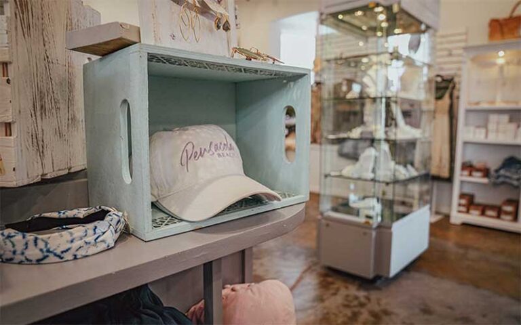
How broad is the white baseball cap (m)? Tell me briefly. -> Around 0.19m across.
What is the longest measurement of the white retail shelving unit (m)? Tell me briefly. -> About 1.68m.
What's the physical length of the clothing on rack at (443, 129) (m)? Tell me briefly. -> Probably 0.95m.
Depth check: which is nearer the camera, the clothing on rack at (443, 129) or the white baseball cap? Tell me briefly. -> The white baseball cap.
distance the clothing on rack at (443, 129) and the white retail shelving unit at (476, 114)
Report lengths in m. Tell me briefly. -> Looks like 0.32m.
